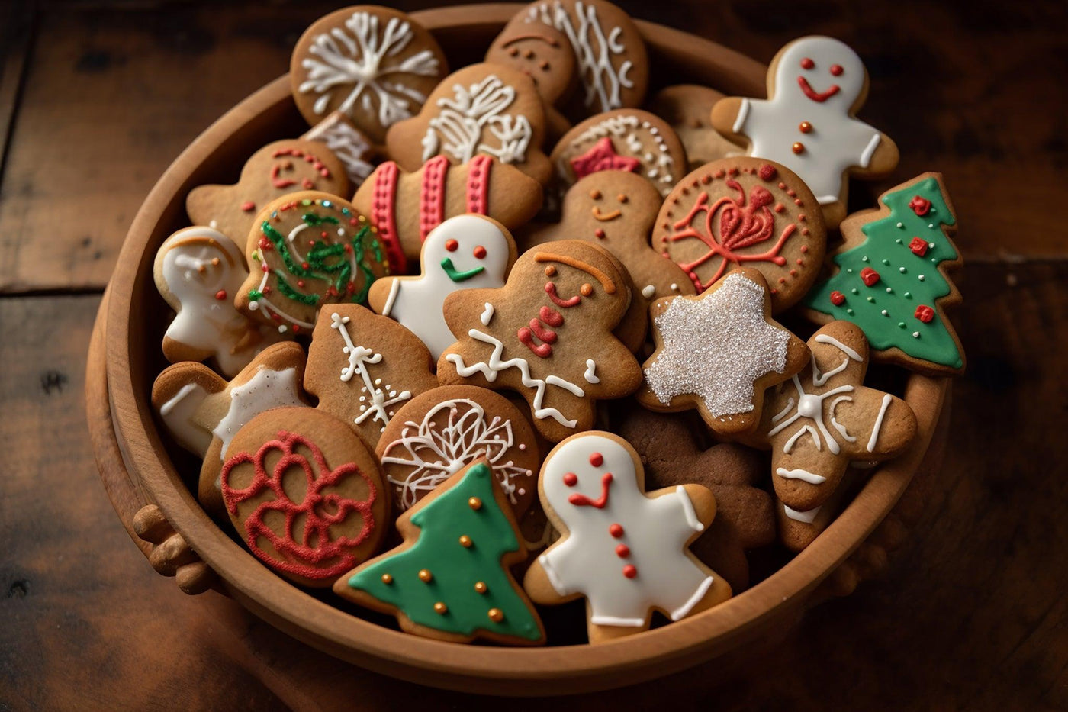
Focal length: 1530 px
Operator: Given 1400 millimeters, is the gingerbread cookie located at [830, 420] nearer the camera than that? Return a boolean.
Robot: true
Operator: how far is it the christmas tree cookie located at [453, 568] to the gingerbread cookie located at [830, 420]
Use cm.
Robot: I'd say 16.5 centimeters.
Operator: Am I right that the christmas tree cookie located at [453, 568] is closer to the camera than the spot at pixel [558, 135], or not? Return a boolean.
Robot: true
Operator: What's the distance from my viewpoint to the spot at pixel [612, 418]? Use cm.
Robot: Maybe 66.5 centimeters.
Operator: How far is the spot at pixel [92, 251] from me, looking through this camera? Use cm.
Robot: I'd estimate 80.5 centimeters.
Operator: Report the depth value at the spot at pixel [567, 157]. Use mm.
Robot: Maybe 715 millimeters.
